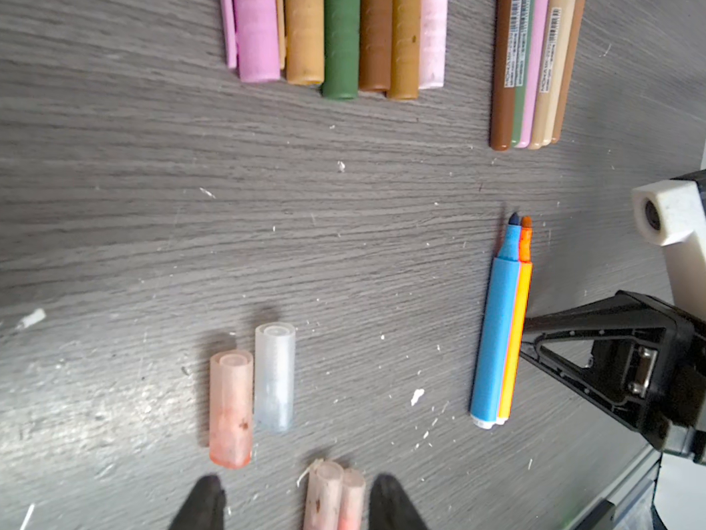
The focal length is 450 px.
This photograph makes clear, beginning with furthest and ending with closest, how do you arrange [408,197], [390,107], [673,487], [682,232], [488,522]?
[673,487]
[488,522]
[682,232]
[408,197]
[390,107]

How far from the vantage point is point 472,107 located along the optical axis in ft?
0.794

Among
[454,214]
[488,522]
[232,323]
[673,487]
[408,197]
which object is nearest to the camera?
[232,323]

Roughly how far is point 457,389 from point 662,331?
0.395ft

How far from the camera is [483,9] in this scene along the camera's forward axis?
0.234 meters

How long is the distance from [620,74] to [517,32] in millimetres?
183

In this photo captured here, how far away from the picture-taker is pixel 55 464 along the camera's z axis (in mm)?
125

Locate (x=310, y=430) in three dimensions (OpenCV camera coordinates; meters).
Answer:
(-0.020, 0.068, 0.201)

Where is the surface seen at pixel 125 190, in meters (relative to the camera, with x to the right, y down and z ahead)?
(-0.068, -0.021, 0.125)

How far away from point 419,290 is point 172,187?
5.55 inches

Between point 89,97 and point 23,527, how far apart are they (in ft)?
0.389

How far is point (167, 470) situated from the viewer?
0.501 ft

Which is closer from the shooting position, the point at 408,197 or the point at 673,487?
the point at 408,197

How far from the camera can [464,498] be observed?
1.036 feet

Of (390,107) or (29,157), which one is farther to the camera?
(390,107)

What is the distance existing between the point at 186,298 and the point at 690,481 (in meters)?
0.798

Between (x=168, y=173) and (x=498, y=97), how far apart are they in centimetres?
18.6

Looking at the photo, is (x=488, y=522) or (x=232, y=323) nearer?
(x=232, y=323)

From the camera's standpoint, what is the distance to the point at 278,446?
0.620ft

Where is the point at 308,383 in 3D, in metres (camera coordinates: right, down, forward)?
(-0.020, 0.048, 0.194)

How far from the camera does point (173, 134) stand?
13.3 centimetres

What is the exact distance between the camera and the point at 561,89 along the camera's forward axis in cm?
28.5

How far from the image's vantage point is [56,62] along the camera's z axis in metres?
0.107
